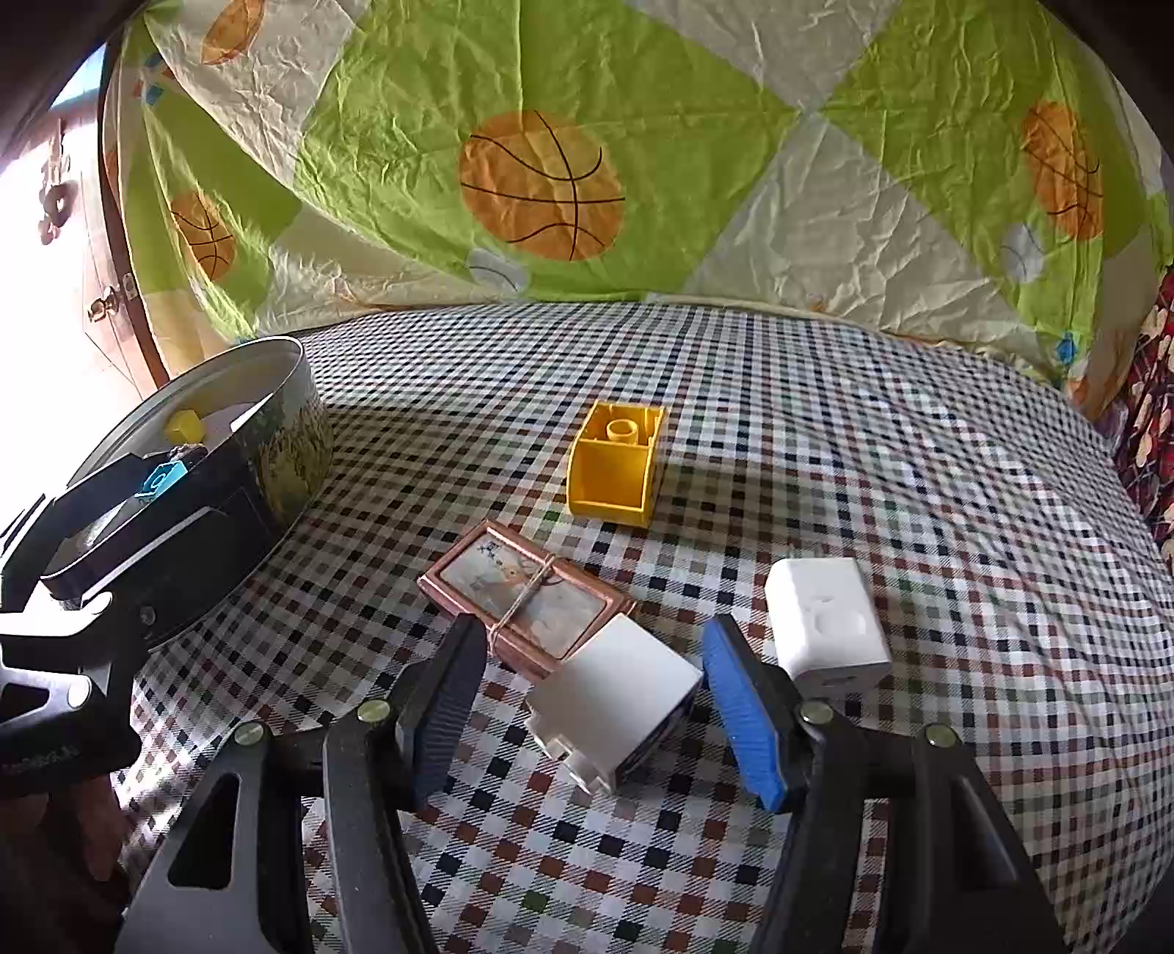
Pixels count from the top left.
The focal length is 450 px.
In the actual world, the white cube near (826, 624) is how far from the white block near (613, 701) (inches)? No need to be exact.
About 3 inches.

Depth estimate for the white cube, please. [inches] No need to be exact.
About 5 inches.

Find the distance between the basketball-print sheet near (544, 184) and the yellow toy block near (617, 463). [inches] No need to be exact.
About 13 inches.

Depth check: which is nearer the camera, the white block near (613, 701) or the basketball-print sheet?
The white block.

